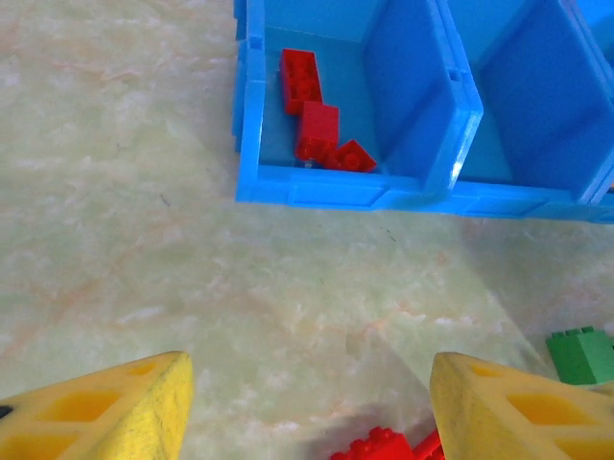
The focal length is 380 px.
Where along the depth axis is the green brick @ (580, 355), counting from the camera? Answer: 29.9 cm
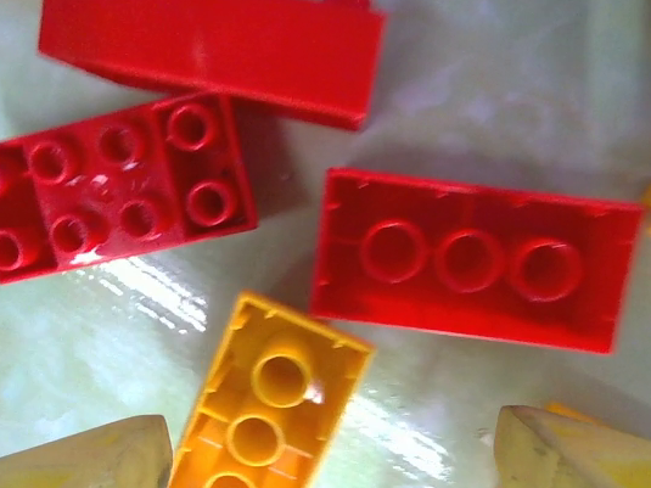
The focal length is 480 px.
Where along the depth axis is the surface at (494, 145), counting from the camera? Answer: 11.6 cm
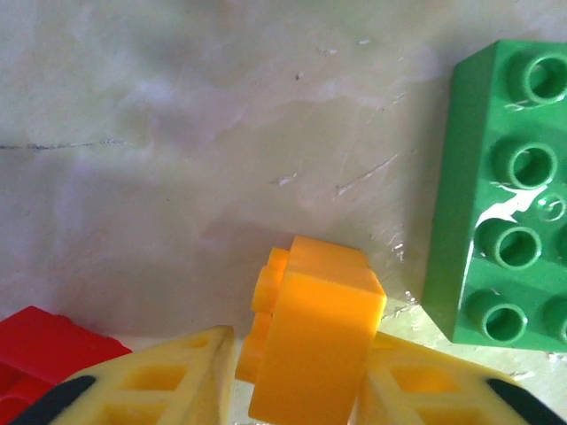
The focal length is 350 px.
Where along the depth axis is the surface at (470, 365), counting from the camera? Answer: 6.8 cm
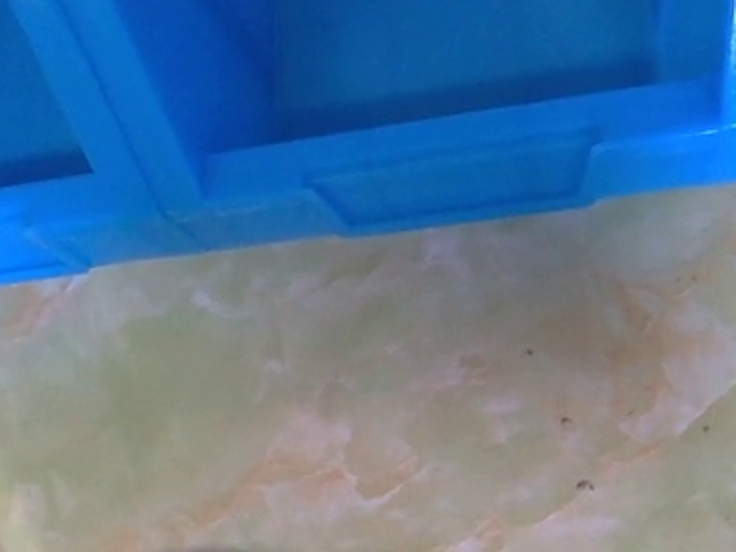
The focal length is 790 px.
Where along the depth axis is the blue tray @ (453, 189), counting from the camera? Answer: 21.3 cm
